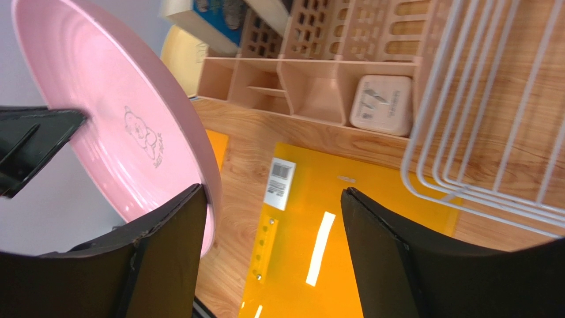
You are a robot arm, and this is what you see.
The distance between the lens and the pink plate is 21.4 centimetres.
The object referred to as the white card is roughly 7.0 centimetres long.
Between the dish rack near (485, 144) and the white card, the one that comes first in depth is the dish rack.
